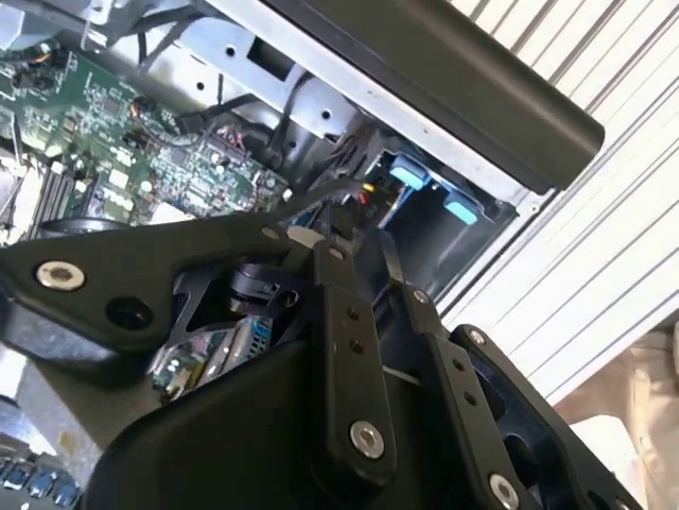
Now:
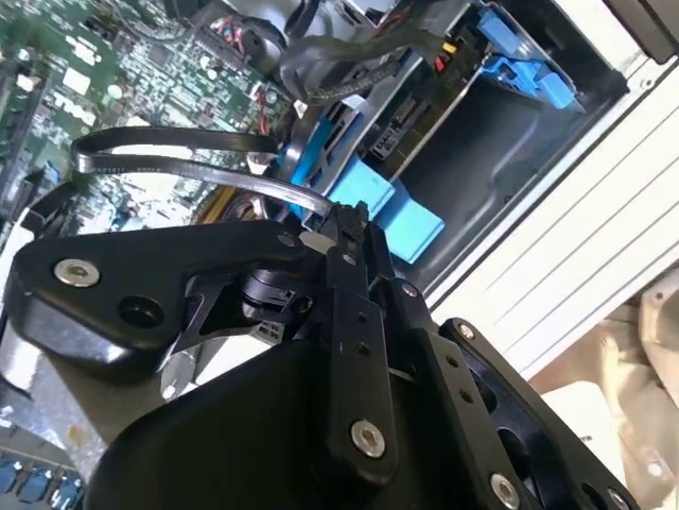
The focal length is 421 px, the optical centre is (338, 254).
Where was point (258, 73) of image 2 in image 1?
[258, 164]
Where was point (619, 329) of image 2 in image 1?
[654, 359]
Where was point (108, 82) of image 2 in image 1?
[142, 178]
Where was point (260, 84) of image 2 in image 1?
[260, 173]
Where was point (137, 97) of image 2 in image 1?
[164, 187]
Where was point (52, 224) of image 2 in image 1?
hidden
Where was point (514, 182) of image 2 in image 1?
[448, 274]
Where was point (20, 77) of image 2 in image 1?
[77, 182]
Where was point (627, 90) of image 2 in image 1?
[517, 214]
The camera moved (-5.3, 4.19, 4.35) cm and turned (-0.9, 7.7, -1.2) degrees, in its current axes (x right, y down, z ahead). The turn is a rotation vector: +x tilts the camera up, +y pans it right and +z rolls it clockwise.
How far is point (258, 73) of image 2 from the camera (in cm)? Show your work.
In image 1: (258, 164)
Lens distortion: small
With the camera's turn undone = (258, 164) rotated by (0.9, -7.7, 1.2) degrees = (199, 151)
Parallax in y = 151 - 73 = 78 px
Pixels from centre = 151 - 254 = -103 px
Depth = (focal length * move down - pixels from centre * move ahead) / parallax = (421 * 4.19 - (-103) * 4.35) / 78 = (1763.99 - (-448.05)) / 78 = 2212.04 / 78 = 28.4 cm
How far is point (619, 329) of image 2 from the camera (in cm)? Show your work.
In image 1: (654, 359)
Lens distortion: small
With the camera's turn undone = (654, 359) rotated by (0.9, -7.7, 1.2) degrees = (570, 349)
Parallax in x = 570 - 619 = -49 px
Pixels from centre = 570 - 338 = 232 px
Depth = (focal length * move right - pixels from centre * move ahead) / parallax = (421 * (-5.3) - 232 * 4.35) / (-49) = (-2231.3 - 1009.2) / (-49) = -3240.5 / (-49) = 66.1 cm
